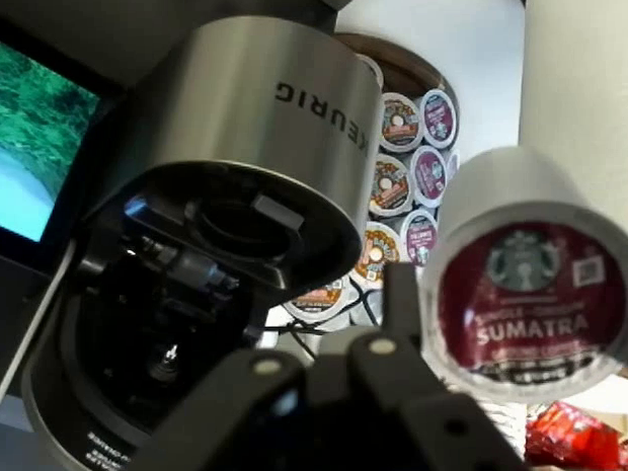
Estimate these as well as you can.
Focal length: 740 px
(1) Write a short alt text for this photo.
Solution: A gripper's view of an open single-serve brewing machine on a counter, with more supplies behind it.
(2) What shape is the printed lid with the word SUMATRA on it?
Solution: The lid is round.
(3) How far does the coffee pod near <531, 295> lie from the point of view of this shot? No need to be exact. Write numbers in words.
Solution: fifteen centimetres
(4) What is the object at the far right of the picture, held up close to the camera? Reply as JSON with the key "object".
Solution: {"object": "coffee pod"}
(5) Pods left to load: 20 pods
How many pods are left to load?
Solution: There are 20 pods left to load.
